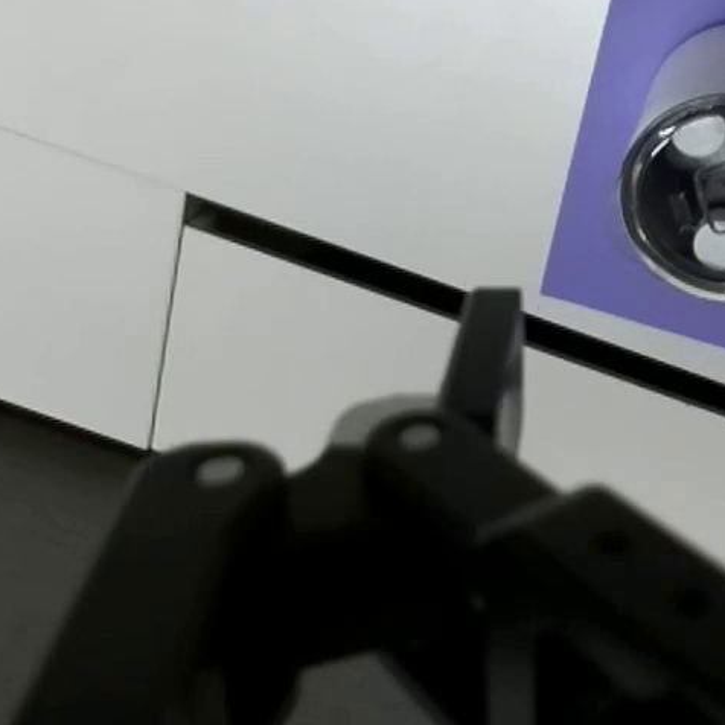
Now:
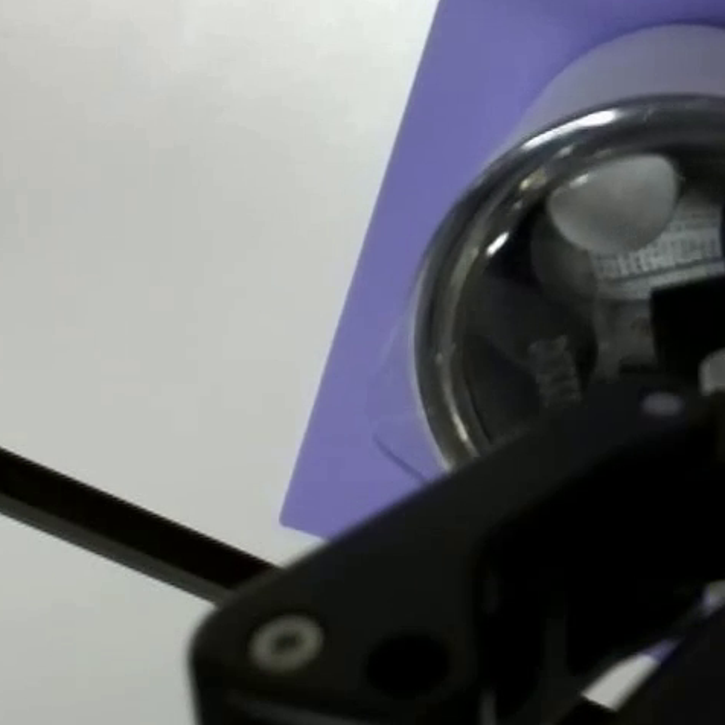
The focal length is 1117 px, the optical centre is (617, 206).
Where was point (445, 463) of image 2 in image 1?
[643, 256]
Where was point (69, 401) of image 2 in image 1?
[421, 238]
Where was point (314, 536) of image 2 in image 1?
[556, 303]
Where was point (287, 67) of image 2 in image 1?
[527, 57]
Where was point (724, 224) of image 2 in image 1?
out of view
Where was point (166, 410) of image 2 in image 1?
[473, 240]
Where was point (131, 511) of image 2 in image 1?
[456, 295]
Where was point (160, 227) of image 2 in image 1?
[465, 144]
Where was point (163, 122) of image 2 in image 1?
[464, 89]
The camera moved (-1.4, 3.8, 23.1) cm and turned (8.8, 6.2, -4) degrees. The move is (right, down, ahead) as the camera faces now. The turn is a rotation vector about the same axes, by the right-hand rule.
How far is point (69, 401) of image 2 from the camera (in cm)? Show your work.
In image 1: (421, 238)
Lens distortion: small
With the camera's turn undone = (421, 238) rotated by (-8.8, -6.2, 4) degrees = (281, 396)
Shift in x = 281 - 69 = 212 px
Pixels from centre = 281 - 617 = -336 px
Depth = (focal length × move right - pixels from centre × move ahead) / shift = (1117 × (-1.4) - (-336) × 23.1) / 212 = (-1563.8 - (-7761.6)) / 212 = 6197.8 / 212 = 29.2 cm
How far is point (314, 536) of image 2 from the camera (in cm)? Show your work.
In image 1: (556, 303)
Lens distortion: small
With the camera's turn undone = (556, 303) rotated by (-8.8, -6.2, 4) degrees = (417, 473)
Shift in x = 417 - 314 = 103 px
Pixels from centre = 417 - 617 = -200 px
Depth = (focal length × move right - pixels from centre × move ahead) / shift = (1117 × (-1.4) - (-200) × 23.1) / 103 = (-1563.8 - (-4620)) / 103 = 3056.2 / 103 = 29.7 cm
